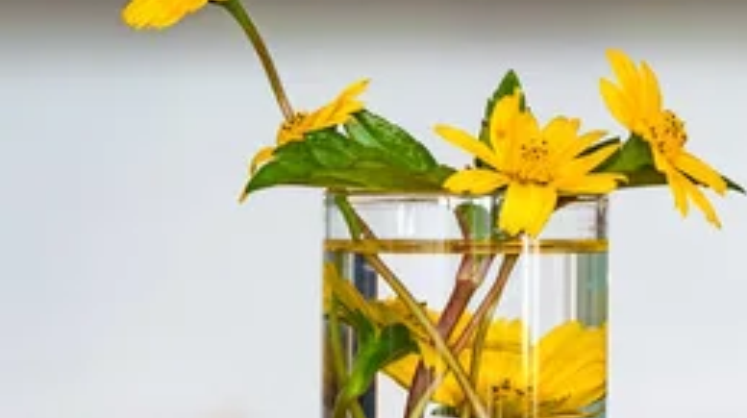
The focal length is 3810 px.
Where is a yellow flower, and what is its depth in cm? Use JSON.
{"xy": [523, 373], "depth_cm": 61.1}
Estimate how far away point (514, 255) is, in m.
0.61
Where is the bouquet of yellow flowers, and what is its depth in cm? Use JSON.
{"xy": [454, 416], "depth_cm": 60.7}
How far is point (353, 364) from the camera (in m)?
0.61
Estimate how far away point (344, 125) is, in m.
0.61
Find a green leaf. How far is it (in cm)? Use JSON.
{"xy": [347, 168], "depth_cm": 60.4}
